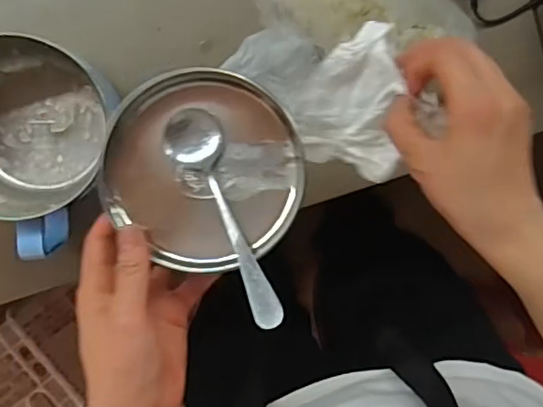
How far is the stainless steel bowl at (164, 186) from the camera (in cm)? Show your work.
Edge pixels: (97, 178), (305, 178)
True size across the view ≈ 14.2 cm
Size in pixels = 305 − 97 = 208 px
Focal length ≈ 570 px
Depth = focal length × true size ÷ size in pixels = 570 × 14.2 ÷ 208 = 38.9 cm
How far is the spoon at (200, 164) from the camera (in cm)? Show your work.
Edge pixels: (187, 108), (261, 329)
True size across the view ≈ 15.3 cm
Size in pixels = √((261 − 187)² + (329 − 108)²) = 233 px
Depth = focal length × true size ÷ size in pixels = 570 × 15.3 ÷ 233 = 37.4 cm
